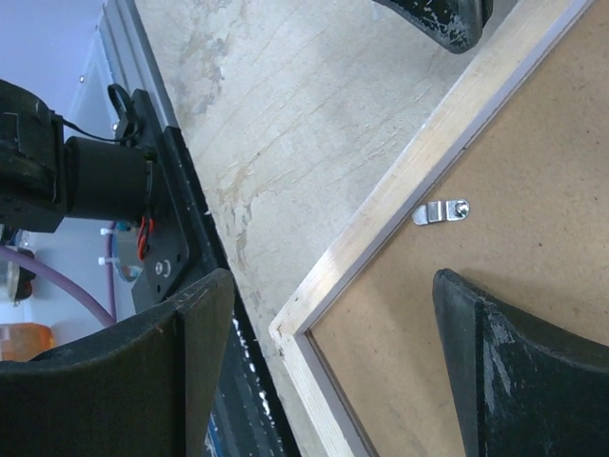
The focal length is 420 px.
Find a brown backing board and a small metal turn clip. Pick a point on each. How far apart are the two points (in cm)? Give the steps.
Brown backing board: pixel (592, 175), depth ≈ 12.2 cm
Small metal turn clip: pixel (452, 209), depth ≈ 15.3 cm
Difference across the image ≈ 3.4 cm
Depth difference = 15.3 - 12.2 = 3.1 cm
Distance = √(difference across the image² + depth difference²) = √(3.4² + 3.1²) = 4.6 cm
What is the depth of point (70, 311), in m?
0.521
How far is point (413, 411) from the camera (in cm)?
16.3
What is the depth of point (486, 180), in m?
0.144
